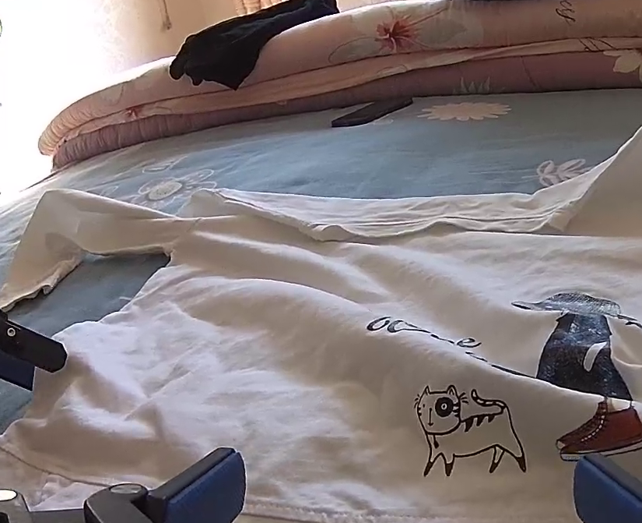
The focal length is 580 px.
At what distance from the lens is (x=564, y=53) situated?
3.163 ft

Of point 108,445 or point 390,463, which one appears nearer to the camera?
point 390,463

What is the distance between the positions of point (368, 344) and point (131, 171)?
840 millimetres

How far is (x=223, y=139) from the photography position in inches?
42.67

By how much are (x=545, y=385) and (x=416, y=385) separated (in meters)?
0.064

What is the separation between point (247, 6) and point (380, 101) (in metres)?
1.923

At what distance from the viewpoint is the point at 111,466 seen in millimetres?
276

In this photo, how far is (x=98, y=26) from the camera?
7.448 feet

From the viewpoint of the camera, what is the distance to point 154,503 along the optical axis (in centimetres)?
9.5

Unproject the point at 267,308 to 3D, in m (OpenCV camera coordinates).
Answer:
(-0.035, 0.030, 0.380)

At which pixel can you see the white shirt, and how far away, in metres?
(401, 335), 0.274 metres

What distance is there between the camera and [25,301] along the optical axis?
540 mm

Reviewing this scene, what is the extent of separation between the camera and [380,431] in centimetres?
25.4

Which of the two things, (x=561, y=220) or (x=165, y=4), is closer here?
(x=561, y=220)

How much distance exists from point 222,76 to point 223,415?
1.006 metres

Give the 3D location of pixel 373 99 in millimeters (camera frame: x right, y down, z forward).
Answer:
(97, -326, 1133)

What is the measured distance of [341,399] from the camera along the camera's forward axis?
0.919 ft

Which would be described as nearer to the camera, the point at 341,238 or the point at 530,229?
the point at 530,229
